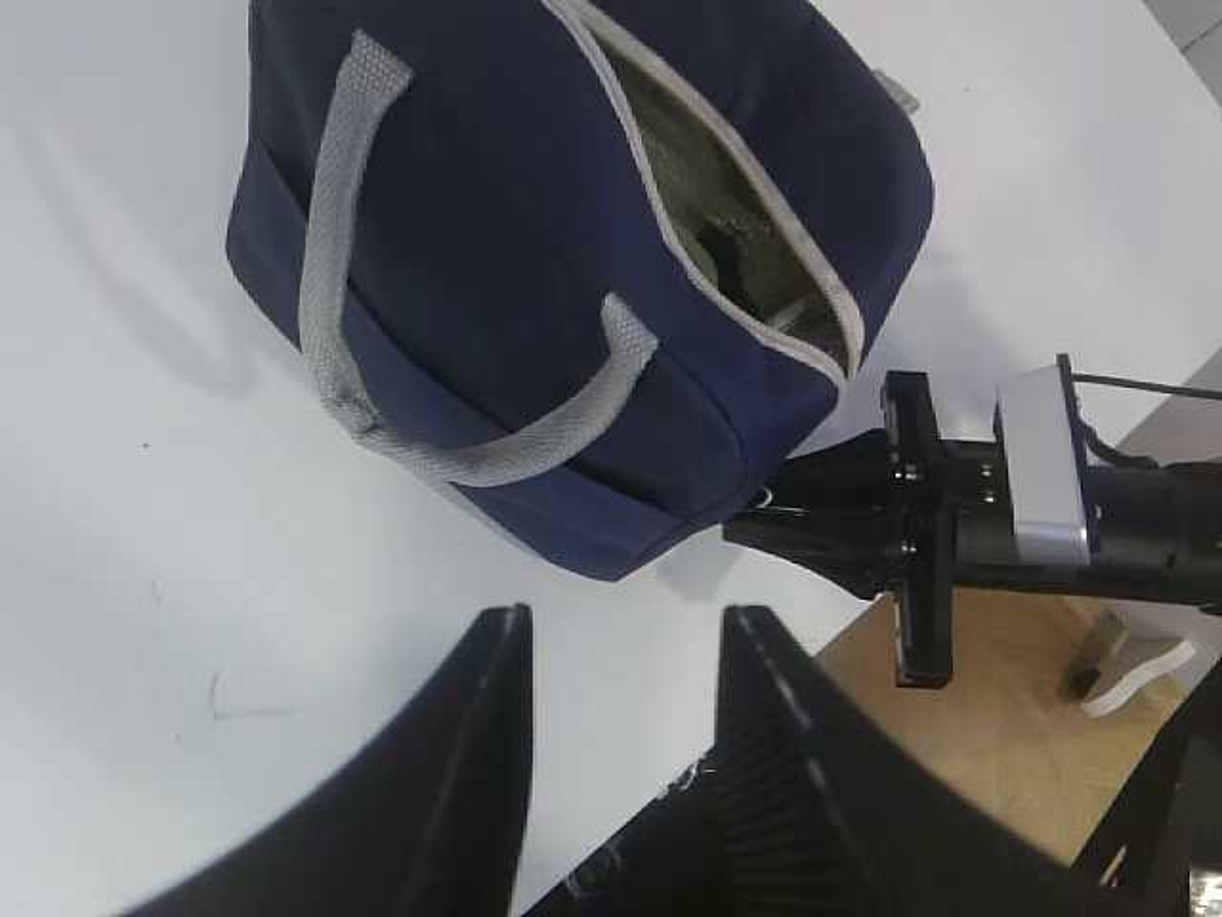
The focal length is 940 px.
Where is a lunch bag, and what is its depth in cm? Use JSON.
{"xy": [518, 230], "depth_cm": 27.9}
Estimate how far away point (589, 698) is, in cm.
44.4
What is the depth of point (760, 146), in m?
0.36
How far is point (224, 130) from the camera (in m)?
0.46
